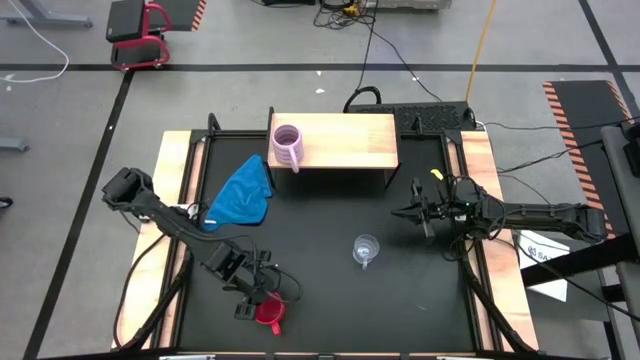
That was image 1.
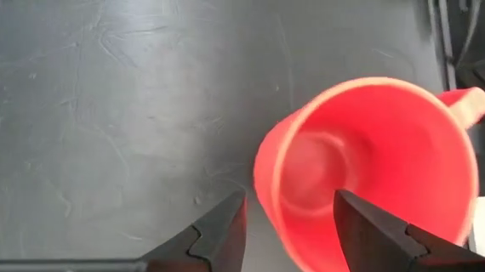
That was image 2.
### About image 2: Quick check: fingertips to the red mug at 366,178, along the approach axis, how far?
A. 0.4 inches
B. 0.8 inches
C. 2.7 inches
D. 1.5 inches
C

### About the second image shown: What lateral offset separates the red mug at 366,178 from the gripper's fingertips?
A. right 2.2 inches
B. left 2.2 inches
A

